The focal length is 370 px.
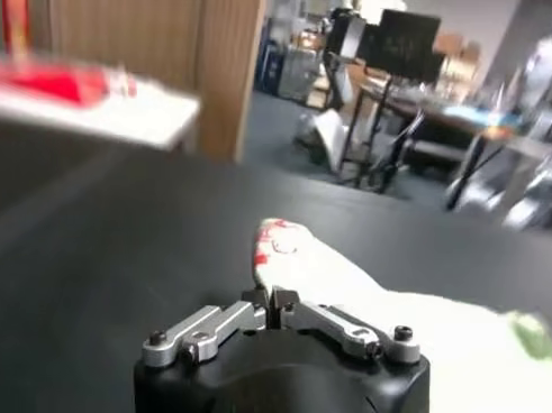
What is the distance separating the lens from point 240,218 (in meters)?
0.448

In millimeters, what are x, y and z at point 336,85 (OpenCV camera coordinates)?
(599, -1203, 3726)

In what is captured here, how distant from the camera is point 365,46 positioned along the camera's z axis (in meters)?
2.844

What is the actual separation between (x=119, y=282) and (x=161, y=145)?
0.408 metres

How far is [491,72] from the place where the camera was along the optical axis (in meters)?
7.186

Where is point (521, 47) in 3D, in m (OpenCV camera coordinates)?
(4.433, -2.879, 6.911)

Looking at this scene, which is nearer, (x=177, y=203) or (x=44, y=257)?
(x=44, y=257)

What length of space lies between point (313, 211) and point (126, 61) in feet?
3.561

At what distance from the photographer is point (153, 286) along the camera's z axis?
30.6 centimetres

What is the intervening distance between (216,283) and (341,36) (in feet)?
9.639

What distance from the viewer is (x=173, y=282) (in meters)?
0.317

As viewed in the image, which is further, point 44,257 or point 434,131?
point 434,131

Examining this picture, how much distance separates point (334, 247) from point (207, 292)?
17.7 centimetres

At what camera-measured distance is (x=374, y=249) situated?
0.456 meters

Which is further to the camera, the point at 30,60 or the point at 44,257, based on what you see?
the point at 30,60

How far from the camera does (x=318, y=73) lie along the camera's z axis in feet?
19.066

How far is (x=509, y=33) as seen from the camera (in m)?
6.875
